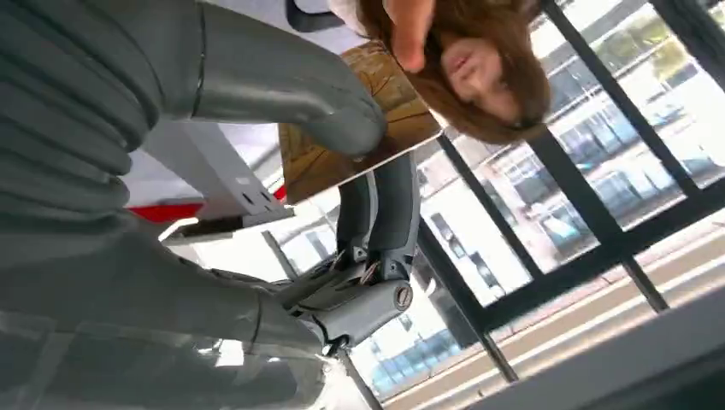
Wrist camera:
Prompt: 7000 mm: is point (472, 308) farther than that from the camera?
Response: No.

